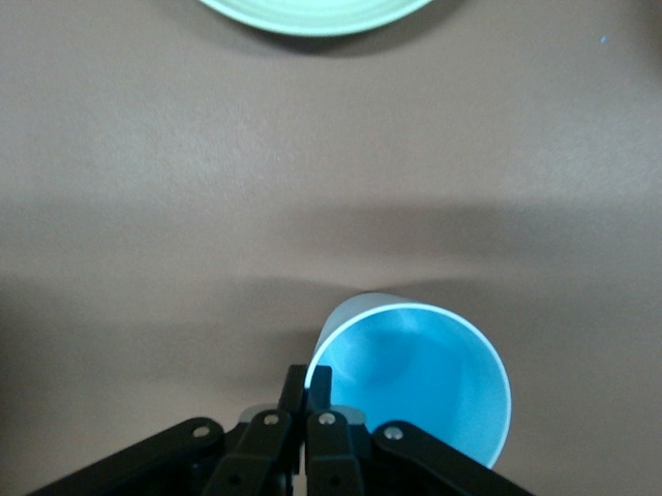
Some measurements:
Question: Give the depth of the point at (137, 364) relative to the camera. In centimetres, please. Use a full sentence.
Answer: The point at (137, 364) has a depth from the camera of 23.8 cm.

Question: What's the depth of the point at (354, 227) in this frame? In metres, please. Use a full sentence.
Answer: The range from the camera to the point at (354, 227) is 0.225 m.

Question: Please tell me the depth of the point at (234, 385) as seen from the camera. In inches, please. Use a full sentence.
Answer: In camera coordinates, the point at (234, 385) has a depth of 9.4 in.

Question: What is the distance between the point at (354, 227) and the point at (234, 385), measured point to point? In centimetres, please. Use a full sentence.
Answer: Between the point at (354, 227) and the point at (234, 385), the distance is 11.9 cm.

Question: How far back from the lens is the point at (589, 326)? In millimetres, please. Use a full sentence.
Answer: In this image, the depth of the point at (589, 326) is roughly 232 mm.

